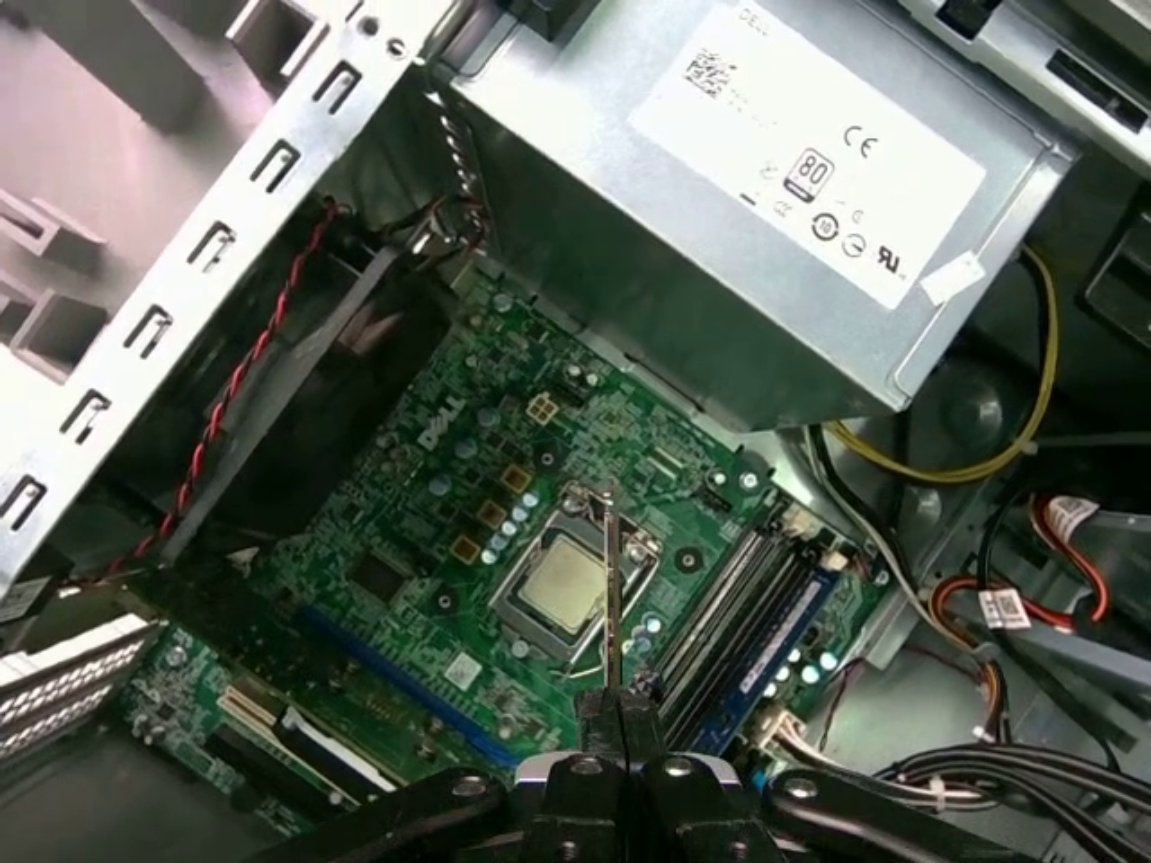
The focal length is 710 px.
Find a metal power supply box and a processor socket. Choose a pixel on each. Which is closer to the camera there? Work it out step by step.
Metal power supply box: at (774, 196), depth ≈ 17.0 cm
Processor socket: at (549, 597), depth ≈ 30.0 cm
Compare the depths: 17.0 < 30.0
Closer: metal power supply box
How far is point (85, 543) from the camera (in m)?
0.166
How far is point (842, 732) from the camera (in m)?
0.322
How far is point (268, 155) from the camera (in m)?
0.151
